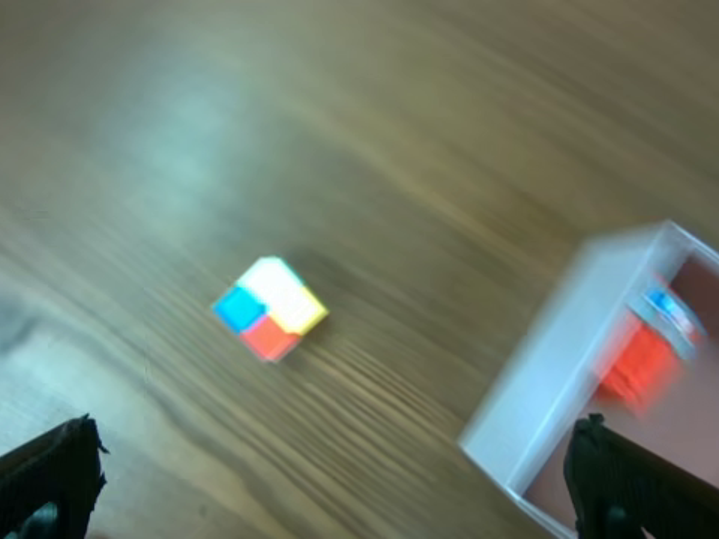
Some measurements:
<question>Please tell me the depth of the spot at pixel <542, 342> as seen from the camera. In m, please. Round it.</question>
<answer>Approximately 0.38 m.</answer>
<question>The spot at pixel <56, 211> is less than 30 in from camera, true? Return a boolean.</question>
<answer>True</answer>
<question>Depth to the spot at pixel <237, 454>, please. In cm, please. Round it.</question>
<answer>35 cm, roughly.</answer>
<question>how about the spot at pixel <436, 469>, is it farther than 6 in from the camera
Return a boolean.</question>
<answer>True</answer>
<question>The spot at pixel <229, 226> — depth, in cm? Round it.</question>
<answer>Roughly 36 cm.</answer>
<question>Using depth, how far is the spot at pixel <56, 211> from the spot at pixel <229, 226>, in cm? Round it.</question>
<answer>~13 cm</answer>
